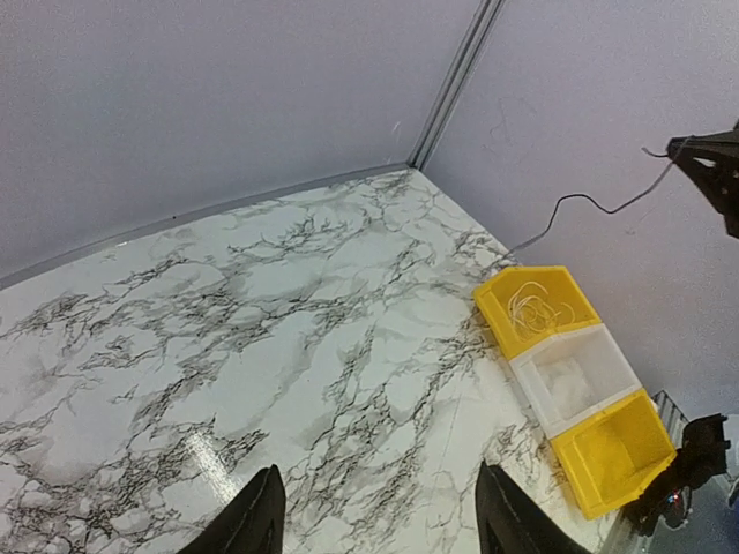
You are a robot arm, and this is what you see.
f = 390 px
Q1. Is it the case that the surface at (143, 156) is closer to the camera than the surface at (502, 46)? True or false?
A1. True.

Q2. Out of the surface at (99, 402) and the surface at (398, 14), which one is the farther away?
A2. surface at (398, 14)

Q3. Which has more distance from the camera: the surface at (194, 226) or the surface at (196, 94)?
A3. surface at (194, 226)

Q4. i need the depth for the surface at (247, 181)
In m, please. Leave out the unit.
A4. 0.583

